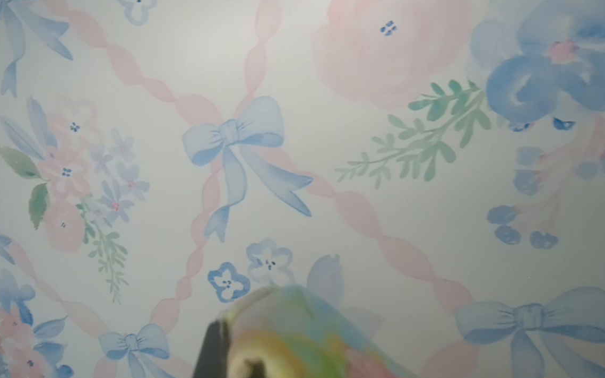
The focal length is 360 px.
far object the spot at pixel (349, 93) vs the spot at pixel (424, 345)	the spot at pixel (424, 345)
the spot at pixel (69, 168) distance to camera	50.4 centimeters
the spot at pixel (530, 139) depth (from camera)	39.6 centimeters
